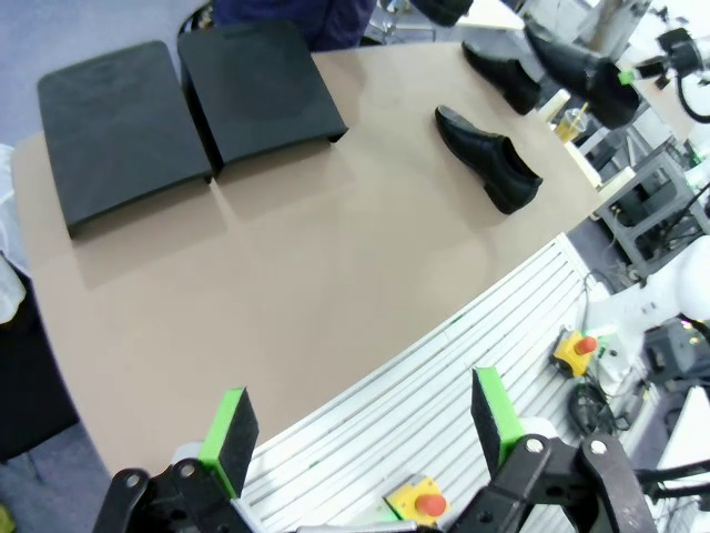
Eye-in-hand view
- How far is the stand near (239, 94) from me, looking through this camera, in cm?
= 54.4
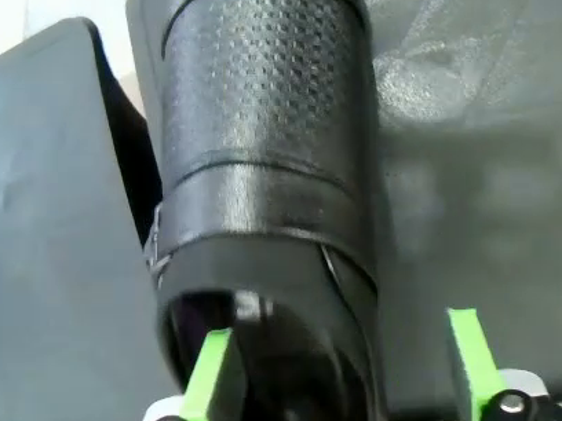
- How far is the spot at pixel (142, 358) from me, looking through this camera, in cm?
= 26.2
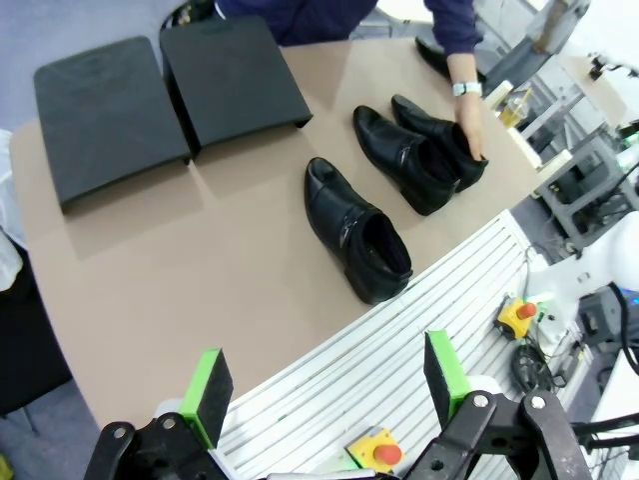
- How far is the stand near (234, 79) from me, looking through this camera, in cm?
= 56.2
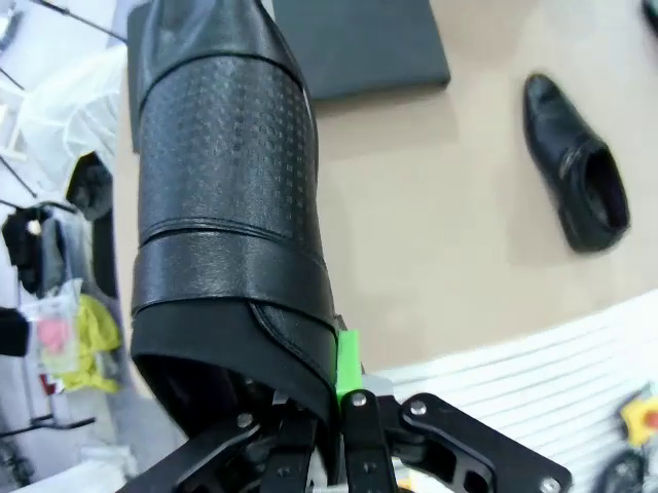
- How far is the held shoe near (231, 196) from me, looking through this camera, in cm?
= 10.9
